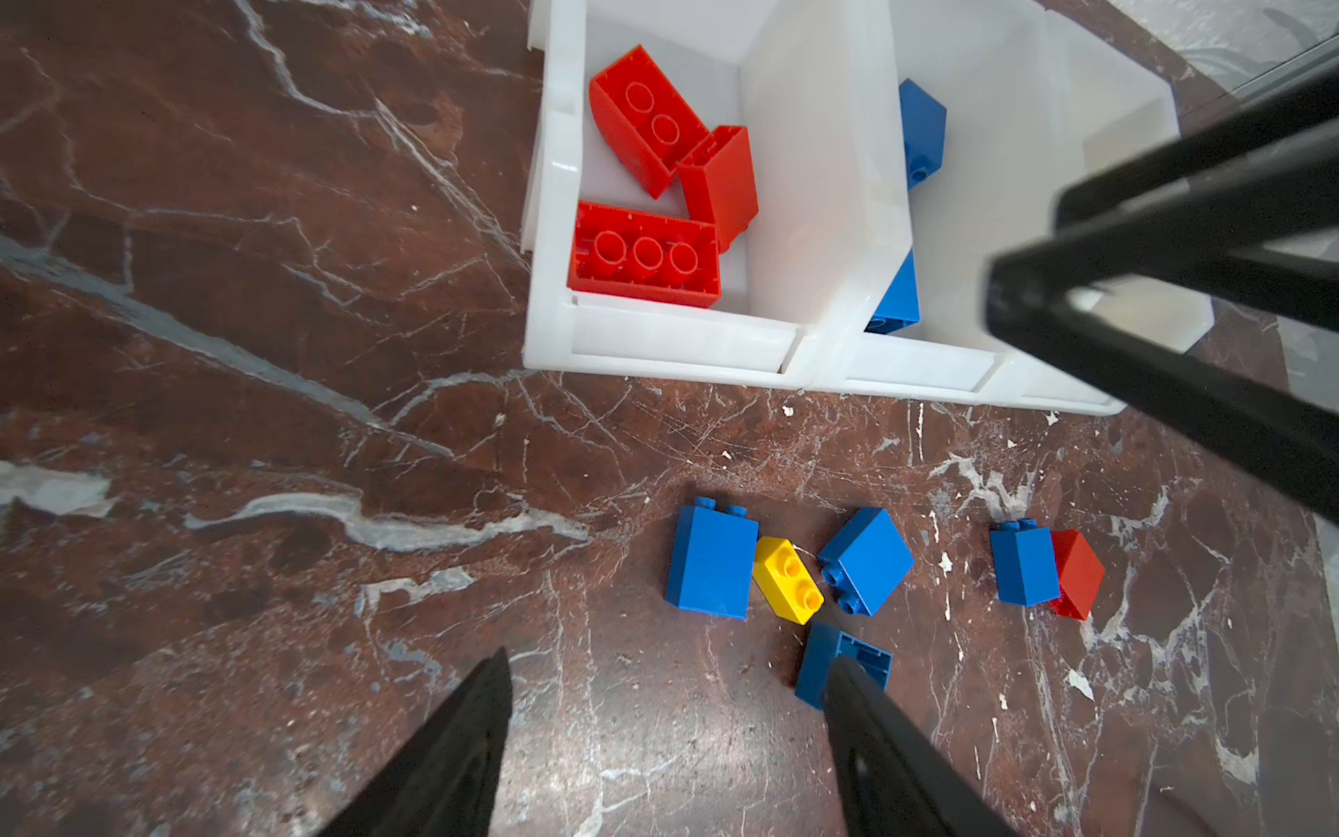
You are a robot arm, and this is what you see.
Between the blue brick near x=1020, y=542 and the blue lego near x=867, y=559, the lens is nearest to the blue lego.
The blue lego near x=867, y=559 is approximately 1.6 inches in width.
